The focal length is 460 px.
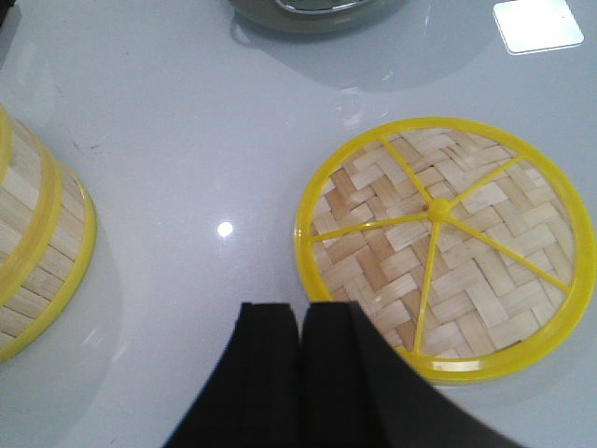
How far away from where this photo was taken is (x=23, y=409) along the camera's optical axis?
13.88 inches

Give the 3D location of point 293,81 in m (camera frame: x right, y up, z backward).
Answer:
(-0.002, 0.138, -0.483)

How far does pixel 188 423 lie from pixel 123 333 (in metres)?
0.324

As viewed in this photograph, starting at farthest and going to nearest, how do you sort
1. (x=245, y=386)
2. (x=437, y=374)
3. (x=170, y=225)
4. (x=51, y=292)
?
(x=170, y=225) → (x=51, y=292) → (x=437, y=374) → (x=245, y=386)

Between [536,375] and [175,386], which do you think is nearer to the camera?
[536,375]

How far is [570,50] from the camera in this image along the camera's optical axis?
0.448 meters

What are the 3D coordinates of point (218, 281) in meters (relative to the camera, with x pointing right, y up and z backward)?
(-0.064, -0.057, -0.382)

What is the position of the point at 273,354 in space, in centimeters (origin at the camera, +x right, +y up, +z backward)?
(-0.4, -2.9, -9.5)

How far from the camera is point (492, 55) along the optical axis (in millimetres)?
460

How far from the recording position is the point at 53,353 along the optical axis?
371mm

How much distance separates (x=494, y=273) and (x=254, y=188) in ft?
0.703

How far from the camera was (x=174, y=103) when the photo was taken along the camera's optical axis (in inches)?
19.35

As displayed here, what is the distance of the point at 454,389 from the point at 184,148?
12.61 inches

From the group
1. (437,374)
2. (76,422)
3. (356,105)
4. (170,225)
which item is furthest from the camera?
(356,105)

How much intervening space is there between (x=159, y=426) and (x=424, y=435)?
0.311 metres

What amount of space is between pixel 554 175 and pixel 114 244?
373 mm

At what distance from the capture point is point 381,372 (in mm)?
87

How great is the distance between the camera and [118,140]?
0.476 metres

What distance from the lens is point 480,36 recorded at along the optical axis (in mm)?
474

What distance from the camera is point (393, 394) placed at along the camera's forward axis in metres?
0.080

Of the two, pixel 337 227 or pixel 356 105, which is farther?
pixel 356 105

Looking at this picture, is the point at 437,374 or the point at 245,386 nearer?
the point at 245,386

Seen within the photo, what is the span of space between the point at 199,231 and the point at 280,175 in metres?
0.089
